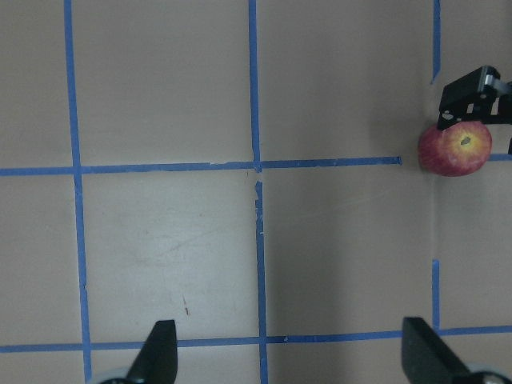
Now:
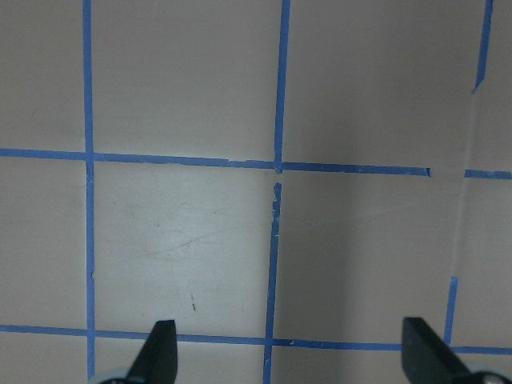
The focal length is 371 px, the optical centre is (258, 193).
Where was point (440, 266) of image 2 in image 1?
[421, 250]
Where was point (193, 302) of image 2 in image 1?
[185, 305]
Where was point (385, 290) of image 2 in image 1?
[371, 277]
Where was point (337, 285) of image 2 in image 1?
[324, 276]
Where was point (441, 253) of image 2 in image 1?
[420, 237]
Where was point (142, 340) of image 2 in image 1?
[138, 347]
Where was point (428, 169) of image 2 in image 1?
[398, 157]
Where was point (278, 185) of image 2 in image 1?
[259, 183]
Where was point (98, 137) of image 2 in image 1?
[84, 151]
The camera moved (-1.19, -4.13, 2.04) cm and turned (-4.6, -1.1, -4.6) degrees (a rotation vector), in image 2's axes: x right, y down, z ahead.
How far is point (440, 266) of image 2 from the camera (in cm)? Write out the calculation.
In image 1: (421, 250)
Lens distortion: small
Without the rotation = (421, 250) rotated by (4.6, 1.1, 4.6) degrees = (424, 233)
Disparity in y = 233 − 266 = -33 px
Pixels from centre = 233 − 193 = 40 px
Depth = (focal length × move down − pixels from centre × move ahead) ÷ disparity = (371 × (-4.13) − 40 × 2.04) ÷ (-33) = (-1532.23 − 81.6) ÷ (-33) = -1613.83 ÷ (-33) = 48.9 cm
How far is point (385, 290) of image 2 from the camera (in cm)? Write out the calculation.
In image 1: (371, 277)
Lens distortion: small
Without the rotation = (371, 277) rotated by (4.6, 1.1, 4.6) degrees = (371, 256)
Disparity in y = 256 − 290 = -34 px
Pixels from centre = 256 − 193 = 63 px
Depth = (focal length × move down − pixels from centre × move ahead) ÷ disparity = (371 × (-4.13) − 63 × 2.04) ÷ (-34) = (-1532.23 − 128.52) ÷ (-34) = -1660.75 ÷ (-34) = 48.8 cm
